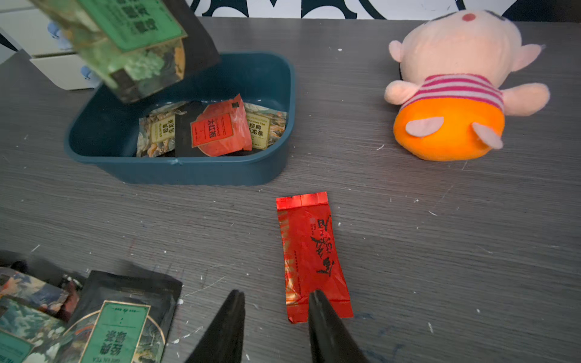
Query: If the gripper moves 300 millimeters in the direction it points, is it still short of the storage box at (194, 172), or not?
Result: No
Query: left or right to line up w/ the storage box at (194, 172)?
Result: Left
